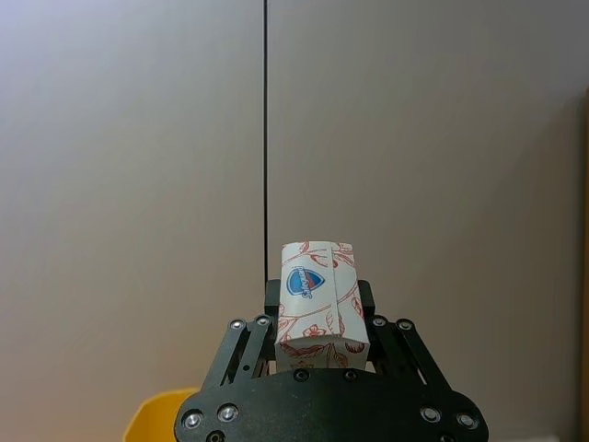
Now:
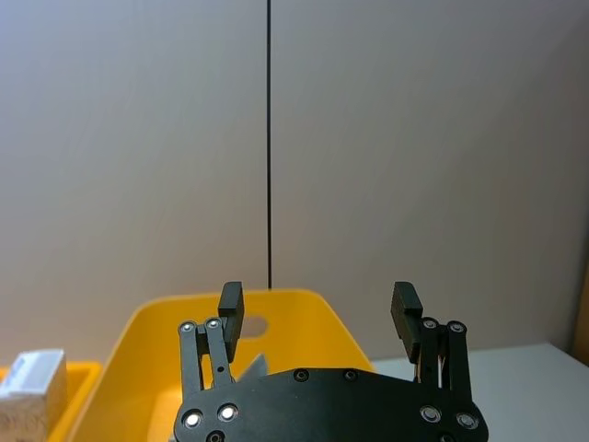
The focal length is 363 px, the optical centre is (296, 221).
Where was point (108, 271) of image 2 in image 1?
[117, 365]
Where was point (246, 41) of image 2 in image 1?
[246, 162]
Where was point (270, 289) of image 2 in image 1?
hidden
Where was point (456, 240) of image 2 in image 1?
[446, 332]
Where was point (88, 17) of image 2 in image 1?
[116, 148]
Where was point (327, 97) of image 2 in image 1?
[317, 205]
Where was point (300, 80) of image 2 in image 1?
[293, 192]
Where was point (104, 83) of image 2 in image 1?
[125, 200]
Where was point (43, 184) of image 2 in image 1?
[67, 287]
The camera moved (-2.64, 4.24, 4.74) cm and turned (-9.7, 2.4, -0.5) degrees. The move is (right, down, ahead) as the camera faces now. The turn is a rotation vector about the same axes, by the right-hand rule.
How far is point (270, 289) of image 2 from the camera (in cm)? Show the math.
Match in image 1: hidden, so can't triangulate
Depth by eye ≈ 44.4 cm
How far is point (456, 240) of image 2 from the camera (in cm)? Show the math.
Match in image 1: (446, 332)
Lens distortion: small
Without the rotation = (446, 332) rotated by (9.7, -2.4, 0.5) degrees = (423, 267)
Shift in x = 423 − 456 = -33 px
Pixels from centre = 423 − 296 = 127 px
Depth = (focal length × move right − pixels from centre × move ahead) / shift = (363 × (-2.64) − 127 × 4.74) / (-33) = (-958.32 − 601.98) / (-33) = -1560.3 / (-33) = 47.3 cm
